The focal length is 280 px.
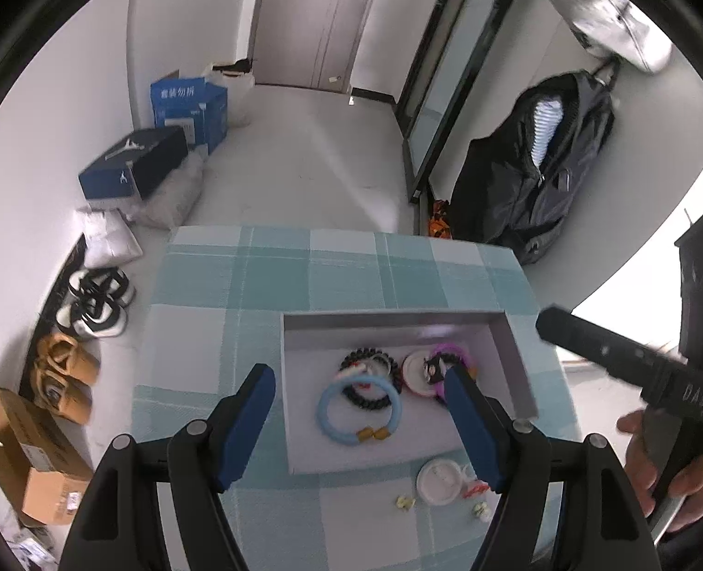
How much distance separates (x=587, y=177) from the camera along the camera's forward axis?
14.53 inches

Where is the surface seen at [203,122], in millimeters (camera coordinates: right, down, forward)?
(-619, -688, 926)

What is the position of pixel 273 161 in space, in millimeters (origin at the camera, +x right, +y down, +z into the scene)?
(-344, -548, 1136)

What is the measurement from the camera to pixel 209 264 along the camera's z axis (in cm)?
25.1

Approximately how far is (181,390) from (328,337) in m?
0.12

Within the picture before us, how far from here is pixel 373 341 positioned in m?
0.23

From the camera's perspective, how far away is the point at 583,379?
812 millimetres

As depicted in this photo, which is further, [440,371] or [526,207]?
[526,207]

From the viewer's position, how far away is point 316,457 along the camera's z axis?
177mm

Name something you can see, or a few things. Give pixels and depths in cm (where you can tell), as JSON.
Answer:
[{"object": "grey box", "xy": [293, 353], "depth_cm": 21.8}, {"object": "light blue bracelet", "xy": [358, 413]}, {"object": "table", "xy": [210, 285], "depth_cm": 23.9}, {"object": "black beaded bracelet", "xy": [369, 358]}, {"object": "purple ring", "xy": [453, 356]}, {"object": "white disc", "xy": [439, 482], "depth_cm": 18.1}]

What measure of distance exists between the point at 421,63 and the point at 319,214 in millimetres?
1438

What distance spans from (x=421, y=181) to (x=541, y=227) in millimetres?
674

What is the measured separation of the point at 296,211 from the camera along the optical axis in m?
0.97

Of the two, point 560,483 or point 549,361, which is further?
point 549,361

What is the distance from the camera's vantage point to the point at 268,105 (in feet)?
5.05

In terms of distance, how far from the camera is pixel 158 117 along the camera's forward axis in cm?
85.6

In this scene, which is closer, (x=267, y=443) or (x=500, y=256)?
(x=267, y=443)

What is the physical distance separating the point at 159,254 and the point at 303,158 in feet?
2.50
